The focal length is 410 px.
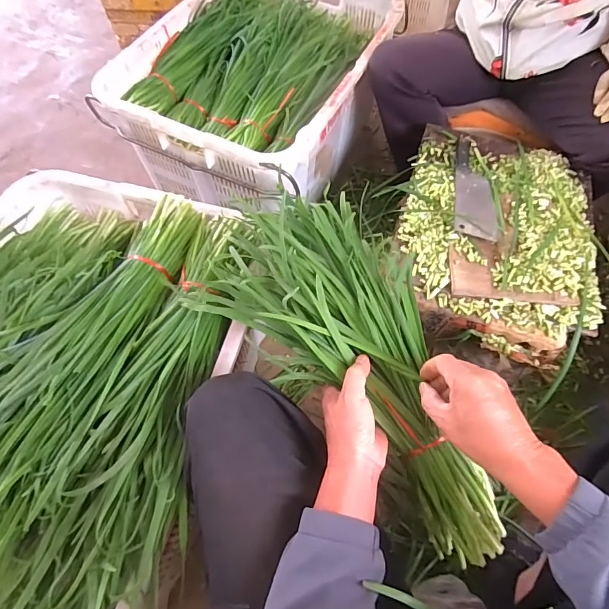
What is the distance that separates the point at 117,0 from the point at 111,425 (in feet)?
4.71

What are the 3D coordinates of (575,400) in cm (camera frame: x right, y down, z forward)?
(61.8, 21.8, 93.2)

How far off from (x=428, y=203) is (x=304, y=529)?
0.63 meters

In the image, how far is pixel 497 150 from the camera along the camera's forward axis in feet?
2.99

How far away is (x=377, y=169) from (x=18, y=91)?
51.52 inches

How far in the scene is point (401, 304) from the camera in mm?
527

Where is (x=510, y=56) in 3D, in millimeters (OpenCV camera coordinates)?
(456, -550, 889)

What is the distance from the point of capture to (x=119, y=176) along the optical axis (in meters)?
1.24

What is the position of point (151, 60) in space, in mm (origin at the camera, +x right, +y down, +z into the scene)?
(-350, -560, 939)

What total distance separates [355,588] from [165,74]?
100.6 centimetres

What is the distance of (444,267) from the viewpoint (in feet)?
2.45

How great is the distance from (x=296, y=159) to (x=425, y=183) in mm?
268

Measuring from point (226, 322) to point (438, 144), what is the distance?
25.30 inches

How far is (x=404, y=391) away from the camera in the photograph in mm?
500

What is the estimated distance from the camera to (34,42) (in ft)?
5.24

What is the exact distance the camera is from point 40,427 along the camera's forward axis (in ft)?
1.50

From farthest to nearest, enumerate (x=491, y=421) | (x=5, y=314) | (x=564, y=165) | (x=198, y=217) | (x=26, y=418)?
(x=564, y=165) → (x=198, y=217) → (x=5, y=314) → (x=26, y=418) → (x=491, y=421)

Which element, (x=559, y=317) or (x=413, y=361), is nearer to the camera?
(x=413, y=361)

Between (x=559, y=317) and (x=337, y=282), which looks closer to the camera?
(x=337, y=282)

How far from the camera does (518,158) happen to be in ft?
2.92

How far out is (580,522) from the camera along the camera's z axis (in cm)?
34.2

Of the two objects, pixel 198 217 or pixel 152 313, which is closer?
pixel 152 313

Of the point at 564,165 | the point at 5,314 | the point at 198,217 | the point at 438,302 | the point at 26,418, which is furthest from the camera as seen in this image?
the point at 564,165
